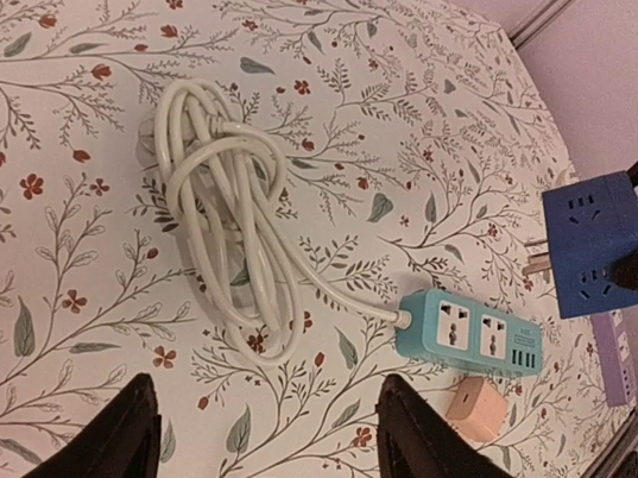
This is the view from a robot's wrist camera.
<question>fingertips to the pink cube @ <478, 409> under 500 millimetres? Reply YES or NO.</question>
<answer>YES.</answer>
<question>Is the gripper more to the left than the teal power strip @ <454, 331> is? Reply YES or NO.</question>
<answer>YES.</answer>
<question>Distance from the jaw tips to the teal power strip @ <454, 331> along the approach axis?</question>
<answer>0.137 metres.</answer>
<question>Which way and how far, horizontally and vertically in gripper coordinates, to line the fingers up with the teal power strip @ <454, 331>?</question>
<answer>Right: 0.139 metres / down: 0.122 metres.</answer>
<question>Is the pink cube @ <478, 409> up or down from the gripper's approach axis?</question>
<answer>Down.</answer>
